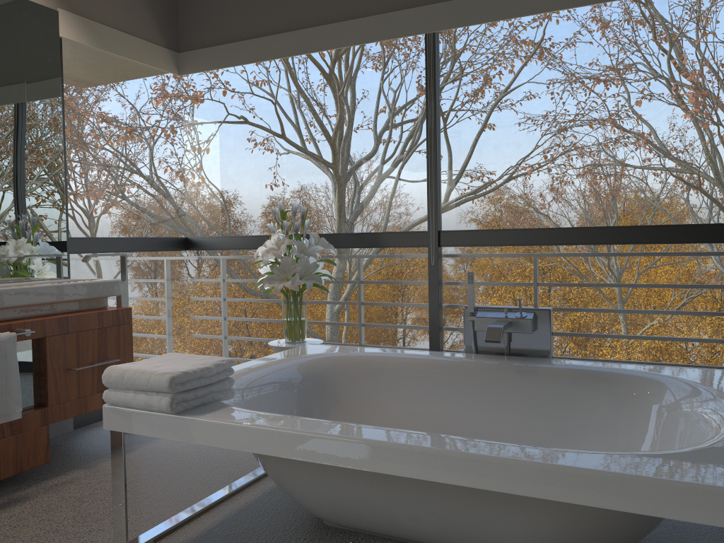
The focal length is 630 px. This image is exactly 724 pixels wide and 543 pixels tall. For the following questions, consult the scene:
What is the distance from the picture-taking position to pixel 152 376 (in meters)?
1.95

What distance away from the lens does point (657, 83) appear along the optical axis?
4.76 metres

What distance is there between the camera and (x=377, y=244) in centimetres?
372

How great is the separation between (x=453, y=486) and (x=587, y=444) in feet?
2.82

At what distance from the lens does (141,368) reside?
2.01 metres

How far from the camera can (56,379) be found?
287 cm

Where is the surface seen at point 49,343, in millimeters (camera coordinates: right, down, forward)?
(-1413, 357, 2839)

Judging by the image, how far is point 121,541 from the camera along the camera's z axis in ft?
6.78

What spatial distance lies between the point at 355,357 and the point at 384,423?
1.11ft

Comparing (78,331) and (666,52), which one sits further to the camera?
(666,52)

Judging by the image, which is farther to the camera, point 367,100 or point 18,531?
point 367,100

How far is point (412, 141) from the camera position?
1554 centimetres

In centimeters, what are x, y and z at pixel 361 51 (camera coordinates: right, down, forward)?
(-1, -589, 1727)

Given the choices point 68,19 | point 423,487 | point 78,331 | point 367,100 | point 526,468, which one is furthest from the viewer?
point 367,100

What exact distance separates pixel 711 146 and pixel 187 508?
483 inches

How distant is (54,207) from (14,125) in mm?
463

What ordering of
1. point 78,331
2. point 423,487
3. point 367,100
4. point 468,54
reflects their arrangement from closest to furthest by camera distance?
point 423,487
point 78,331
point 468,54
point 367,100

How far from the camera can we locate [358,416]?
280 cm

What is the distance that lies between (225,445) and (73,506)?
3.47 feet

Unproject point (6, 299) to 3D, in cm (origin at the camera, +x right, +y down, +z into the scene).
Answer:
(-154, 15, 271)

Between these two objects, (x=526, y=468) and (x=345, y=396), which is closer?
(x=526, y=468)

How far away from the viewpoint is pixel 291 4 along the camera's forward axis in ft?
12.7

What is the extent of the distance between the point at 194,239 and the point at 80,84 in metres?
6.14
